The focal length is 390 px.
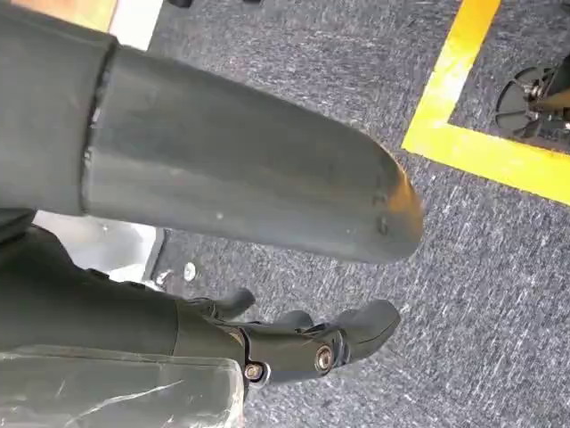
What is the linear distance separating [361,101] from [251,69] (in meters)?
0.332

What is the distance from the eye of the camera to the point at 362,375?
66.1 centimetres

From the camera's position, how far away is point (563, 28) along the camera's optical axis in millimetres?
501

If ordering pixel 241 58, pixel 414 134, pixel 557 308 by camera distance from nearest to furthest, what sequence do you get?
pixel 557 308
pixel 414 134
pixel 241 58

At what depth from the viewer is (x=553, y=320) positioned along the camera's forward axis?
1.579ft

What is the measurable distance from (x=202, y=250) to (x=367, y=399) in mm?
545

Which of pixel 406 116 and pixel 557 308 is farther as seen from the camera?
pixel 406 116

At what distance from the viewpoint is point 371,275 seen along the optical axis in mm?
666

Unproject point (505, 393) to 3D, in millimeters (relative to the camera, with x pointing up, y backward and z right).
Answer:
(-245, -511, 301)

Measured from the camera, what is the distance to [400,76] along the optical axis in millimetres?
661

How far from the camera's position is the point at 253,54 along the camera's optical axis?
0.916 m

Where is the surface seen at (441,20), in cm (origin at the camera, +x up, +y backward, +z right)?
(31.5, -61.6, 25.4)

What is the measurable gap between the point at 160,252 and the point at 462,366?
857 millimetres

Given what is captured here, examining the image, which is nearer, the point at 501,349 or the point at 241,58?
the point at 501,349

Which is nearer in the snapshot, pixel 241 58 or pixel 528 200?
pixel 528 200

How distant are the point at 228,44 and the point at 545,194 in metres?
0.798

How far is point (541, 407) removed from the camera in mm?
482

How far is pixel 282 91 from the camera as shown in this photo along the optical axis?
0.847 metres

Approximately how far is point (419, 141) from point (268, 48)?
1.462 feet

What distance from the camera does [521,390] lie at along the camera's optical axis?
1.636 feet

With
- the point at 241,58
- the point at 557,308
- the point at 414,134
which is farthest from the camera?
the point at 241,58

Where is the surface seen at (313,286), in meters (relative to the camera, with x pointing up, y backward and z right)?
(-0.142, -0.753, 0.055)

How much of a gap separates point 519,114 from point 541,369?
1.118ft
